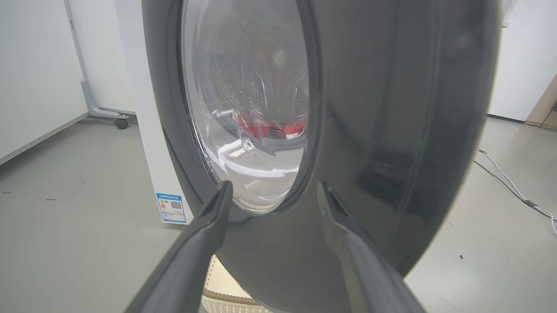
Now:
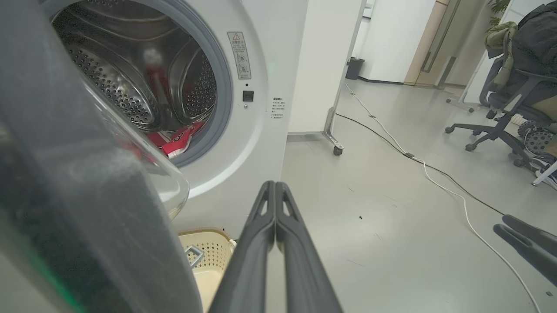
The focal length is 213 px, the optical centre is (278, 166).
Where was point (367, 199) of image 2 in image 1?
[471, 240]
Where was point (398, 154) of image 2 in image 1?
[516, 200]
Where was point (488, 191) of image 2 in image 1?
out of view
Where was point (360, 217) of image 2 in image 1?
[461, 256]
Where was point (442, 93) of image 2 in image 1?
out of view
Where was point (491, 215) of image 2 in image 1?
out of view
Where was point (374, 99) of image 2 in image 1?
[484, 134]
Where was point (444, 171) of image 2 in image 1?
out of view
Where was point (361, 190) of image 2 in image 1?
[465, 228]
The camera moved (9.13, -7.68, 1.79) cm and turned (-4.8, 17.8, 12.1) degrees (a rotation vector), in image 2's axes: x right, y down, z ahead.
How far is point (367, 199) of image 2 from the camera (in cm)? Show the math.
Same point in image 1: (471, 240)
Lens distortion: too large to triangulate
Depth by eye: about 98.0 cm
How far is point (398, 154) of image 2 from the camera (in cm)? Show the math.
Same point in image 1: (516, 200)
Lens distortion: too large to triangulate
Depth by eye: about 139.1 cm
